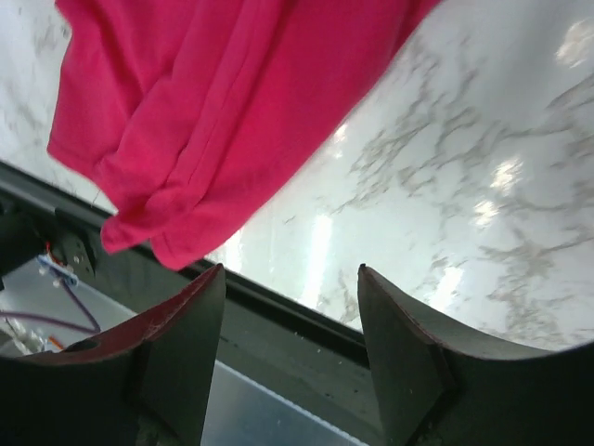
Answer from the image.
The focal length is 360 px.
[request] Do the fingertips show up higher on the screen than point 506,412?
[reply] Yes.
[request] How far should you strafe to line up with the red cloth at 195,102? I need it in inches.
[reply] Just about 2.2 inches to the left.
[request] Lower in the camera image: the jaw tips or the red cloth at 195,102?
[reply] The jaw tips are lower in the camera image.
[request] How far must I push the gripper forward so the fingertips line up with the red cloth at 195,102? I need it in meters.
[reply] Approximately 0.112 meters.
